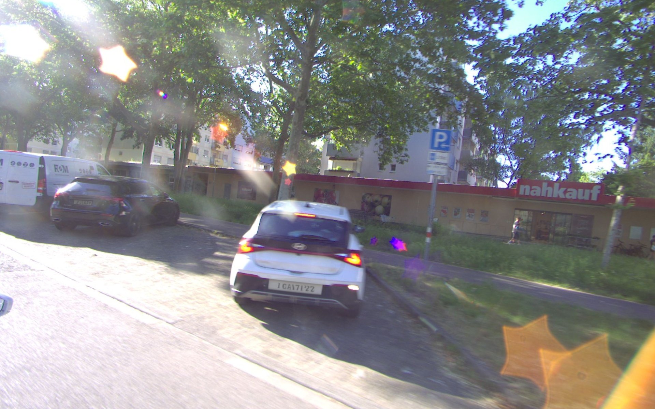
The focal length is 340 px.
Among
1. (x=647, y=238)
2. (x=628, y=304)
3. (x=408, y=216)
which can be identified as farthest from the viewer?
(x=408, y=216)

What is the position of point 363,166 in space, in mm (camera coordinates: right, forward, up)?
(3620, 35472, 4755)

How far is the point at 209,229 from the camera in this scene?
36.2 ft

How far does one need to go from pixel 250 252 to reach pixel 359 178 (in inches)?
1254

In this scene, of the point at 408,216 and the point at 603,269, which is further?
the point at 408,216

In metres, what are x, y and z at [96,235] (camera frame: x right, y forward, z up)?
(-5.88, 8.51, -0.54)

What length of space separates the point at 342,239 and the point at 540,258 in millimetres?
8574

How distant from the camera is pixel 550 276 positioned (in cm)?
824

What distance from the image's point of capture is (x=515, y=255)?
1045 centimetres

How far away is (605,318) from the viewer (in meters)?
5.22

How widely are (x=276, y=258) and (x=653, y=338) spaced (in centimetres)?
520

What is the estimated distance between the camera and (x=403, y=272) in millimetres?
7131

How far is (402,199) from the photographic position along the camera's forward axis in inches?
1217

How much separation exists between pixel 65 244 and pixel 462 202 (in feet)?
88.8

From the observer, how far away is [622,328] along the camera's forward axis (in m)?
4.91

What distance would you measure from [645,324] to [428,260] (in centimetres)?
493

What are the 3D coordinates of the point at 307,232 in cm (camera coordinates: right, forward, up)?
(-30, 465, -26)

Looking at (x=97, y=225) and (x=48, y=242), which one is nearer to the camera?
(x=48, y=242)

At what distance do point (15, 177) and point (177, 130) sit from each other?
29518mm

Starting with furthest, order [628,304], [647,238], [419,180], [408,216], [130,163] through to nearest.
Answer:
1. [130,163]
2. [419,180]
3. [408,216]
4. [647,238]
5. [628,304]

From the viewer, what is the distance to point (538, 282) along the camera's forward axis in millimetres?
7995

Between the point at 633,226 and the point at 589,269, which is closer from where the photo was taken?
the point at 589,269

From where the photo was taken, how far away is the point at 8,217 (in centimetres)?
994
